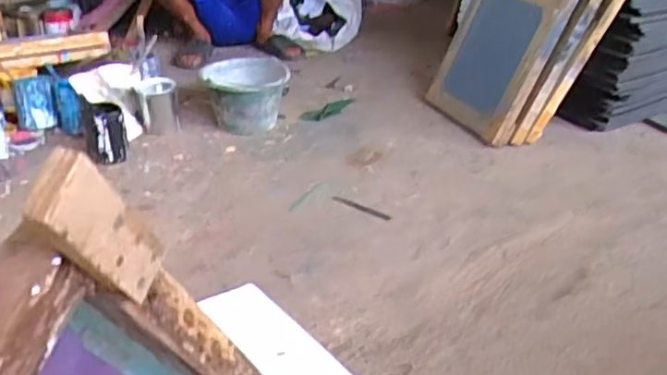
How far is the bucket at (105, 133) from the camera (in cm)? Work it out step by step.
Edge pixels: (105, 103), (105, 164)
True span ≈ 14.7 cm
Span in the image = 164 - 103 = 61 px
Focal length ≈ 640 px
Distance = focal length × true span / span in the image = 640 × 14.7 / 61 = 154.2 cm
